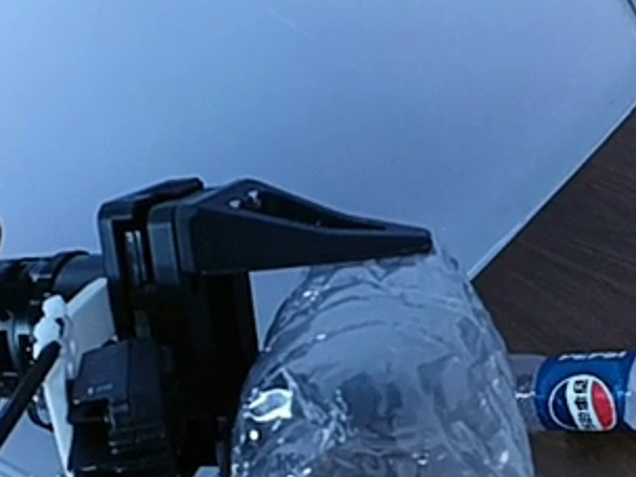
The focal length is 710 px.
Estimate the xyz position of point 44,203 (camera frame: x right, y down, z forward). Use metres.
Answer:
(-0.251, -0.032, 0.621)

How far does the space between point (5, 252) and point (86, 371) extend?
504 millimetres

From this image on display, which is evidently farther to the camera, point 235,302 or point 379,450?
point 235,302

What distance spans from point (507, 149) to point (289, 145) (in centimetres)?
25.0

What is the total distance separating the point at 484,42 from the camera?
2.356 feet

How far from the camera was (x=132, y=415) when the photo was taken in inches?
6.11

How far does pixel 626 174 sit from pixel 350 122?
0.936 feet

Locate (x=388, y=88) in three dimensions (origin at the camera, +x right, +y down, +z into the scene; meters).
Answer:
(0.069, -0.150, 0.698)

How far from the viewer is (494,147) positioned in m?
0.757

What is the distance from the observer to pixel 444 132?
73.3 cm

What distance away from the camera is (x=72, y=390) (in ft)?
0.551

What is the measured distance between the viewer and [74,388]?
6.60 inches

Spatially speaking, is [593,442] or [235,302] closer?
[235,302]

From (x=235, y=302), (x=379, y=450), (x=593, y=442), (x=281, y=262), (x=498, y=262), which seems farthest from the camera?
(x=498, y=262)

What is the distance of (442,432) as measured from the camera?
0.398 ft

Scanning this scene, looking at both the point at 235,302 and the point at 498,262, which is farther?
the point at 498,262

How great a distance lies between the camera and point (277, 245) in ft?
0.709

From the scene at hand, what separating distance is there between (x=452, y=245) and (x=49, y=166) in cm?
43.2

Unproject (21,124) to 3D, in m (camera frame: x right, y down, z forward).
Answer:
(-0.265, -0.101, 0.593)

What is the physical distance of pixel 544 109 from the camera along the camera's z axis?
76.6 cm

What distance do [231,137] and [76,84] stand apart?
0.153 metres

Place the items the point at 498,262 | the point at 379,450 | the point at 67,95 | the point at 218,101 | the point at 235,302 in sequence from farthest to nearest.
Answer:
the point at 498,262 → the point at 218,101 → the point at 67,95 → the point at 235,302 → the point at 379,450

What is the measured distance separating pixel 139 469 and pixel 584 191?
63.9 centimetres
